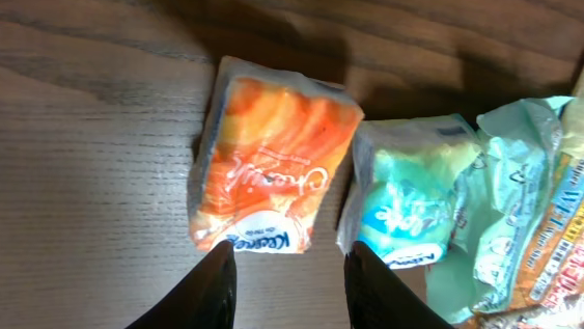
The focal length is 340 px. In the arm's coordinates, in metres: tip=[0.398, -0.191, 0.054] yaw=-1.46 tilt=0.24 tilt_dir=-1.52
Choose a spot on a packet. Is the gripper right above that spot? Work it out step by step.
Packet: pixel (413, 154)
Going straight down, the gripper lands at: (263, 193)
Offset right in the picture: about 0.058 m
Offset up in the picture: about 0.012 m
Picture right, in the arm's axes = (cos(yaw), sin(yaw)) = (cos(-1.46), sin(-1.46)) = (0.111, -0.994)
Picture up, in the arm's axes = (-sin(yaw), cos(yaw)) = (0.994, 0.111)
Move = offset right * picture right + offset up * picture up = 0.058 * (0.111, -0.994) + 0.012 * (0.994, 0.111) = (0.018, -0.056) m
Goal = tip + move = (0.398, -0.191) + (0.018, -0.056) = (0.416, -0.247) m
Distance to move = sqrt(0.018^2 + (-0.056)^2) = 0.059 m
Lined up (within 0.02 m)? 0.059 >= 0.02, so no
